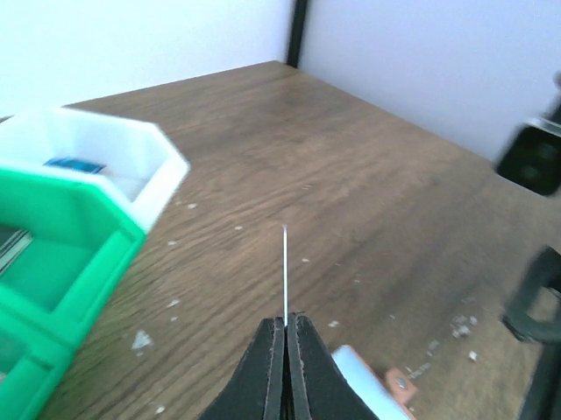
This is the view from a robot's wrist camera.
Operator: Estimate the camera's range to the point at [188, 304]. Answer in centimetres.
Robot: Approx. 31.4 cm
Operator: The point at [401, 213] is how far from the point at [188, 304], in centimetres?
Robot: Approx. 29.5 cm
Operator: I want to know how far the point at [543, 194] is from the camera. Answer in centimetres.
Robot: Approx. 21.9 cm
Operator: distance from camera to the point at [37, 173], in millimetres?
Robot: Approx. 299 mm
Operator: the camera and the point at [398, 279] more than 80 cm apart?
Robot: Nope
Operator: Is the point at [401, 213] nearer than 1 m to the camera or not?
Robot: Yep
